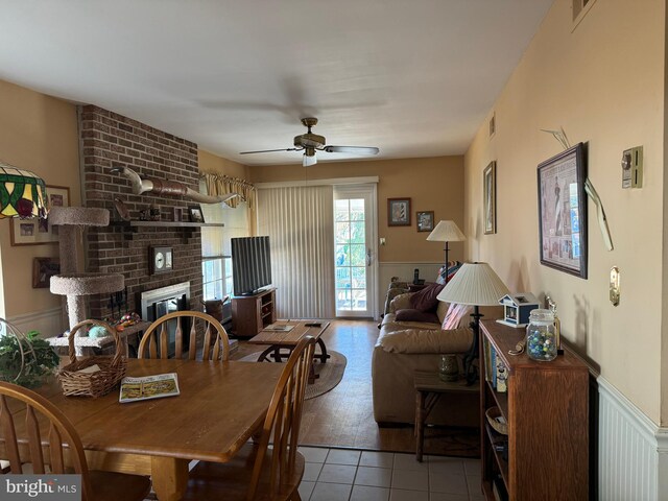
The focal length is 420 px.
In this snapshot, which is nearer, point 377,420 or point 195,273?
point 377,420

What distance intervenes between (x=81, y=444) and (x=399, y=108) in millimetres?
3299

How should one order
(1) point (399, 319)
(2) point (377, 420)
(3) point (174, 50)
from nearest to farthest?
(3) point (174, 50), (2) point (377, 420), (1) point (399, 319)

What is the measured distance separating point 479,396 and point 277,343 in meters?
1.88

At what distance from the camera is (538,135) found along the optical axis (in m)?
2.37

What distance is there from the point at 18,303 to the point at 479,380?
316cm

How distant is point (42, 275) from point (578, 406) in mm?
3470

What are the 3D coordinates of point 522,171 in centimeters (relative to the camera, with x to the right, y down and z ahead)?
(121, -51, 271)

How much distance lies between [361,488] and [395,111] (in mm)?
2971

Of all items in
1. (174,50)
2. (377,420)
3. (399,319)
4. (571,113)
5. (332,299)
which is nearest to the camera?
(571,113)

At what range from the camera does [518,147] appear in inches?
111

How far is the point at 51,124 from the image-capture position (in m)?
3.24

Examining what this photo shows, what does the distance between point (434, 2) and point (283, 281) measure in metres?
5.14

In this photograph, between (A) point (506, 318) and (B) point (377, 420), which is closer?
(A) point (506, 318)

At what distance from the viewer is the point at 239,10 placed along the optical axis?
6.64 feet

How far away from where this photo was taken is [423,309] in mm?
4676

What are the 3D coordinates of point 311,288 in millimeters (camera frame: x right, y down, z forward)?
(-351, 597, 6586)

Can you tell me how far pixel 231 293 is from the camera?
609 cm

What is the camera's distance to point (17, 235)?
295cm

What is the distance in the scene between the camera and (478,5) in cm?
202

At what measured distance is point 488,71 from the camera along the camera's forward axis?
2.88 m

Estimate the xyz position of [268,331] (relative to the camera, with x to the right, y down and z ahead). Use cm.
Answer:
(-65, 80, 418)

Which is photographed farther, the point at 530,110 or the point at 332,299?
the point at 332,299
